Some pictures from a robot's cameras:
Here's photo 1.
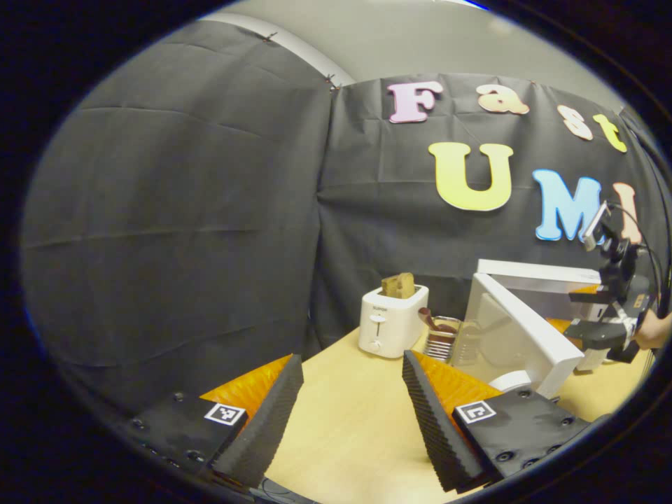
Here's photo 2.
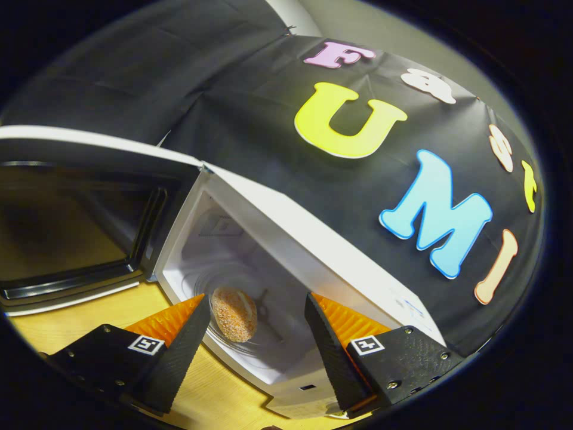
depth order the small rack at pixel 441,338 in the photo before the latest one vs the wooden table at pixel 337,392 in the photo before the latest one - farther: The small rack.
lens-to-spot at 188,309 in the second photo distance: 10 centimeters.
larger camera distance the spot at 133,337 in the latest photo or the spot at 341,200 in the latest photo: The spot at 341,200 in the latest photo.
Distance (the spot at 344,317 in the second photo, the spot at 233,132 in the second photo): 71 centimeters.
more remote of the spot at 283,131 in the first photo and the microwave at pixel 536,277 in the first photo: The spot at 283,131 in the first photo.
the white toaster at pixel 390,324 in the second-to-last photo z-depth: 48 centimeters.
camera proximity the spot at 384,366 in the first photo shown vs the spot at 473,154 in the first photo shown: The spot at 384,366 in the first photo shown.
